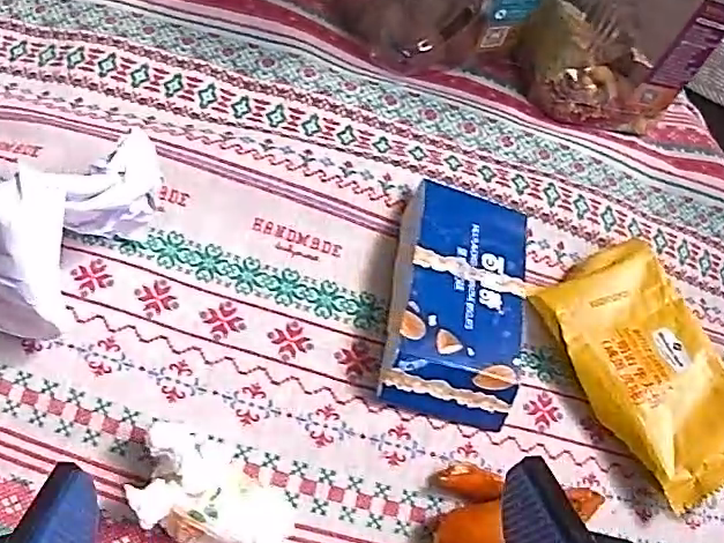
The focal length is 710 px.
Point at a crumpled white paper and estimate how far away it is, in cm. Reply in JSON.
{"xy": [38, 230], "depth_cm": 21.7}
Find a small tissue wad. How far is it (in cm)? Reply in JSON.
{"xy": [217, 501], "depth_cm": 22.7}
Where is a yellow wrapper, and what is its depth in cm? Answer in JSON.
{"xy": [650, 374], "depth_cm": 28.5}
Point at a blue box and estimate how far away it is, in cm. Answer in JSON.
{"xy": [460, 305], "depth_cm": 28.7}
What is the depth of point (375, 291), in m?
0.306
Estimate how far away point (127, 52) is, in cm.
33.6
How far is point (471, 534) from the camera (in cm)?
24.7
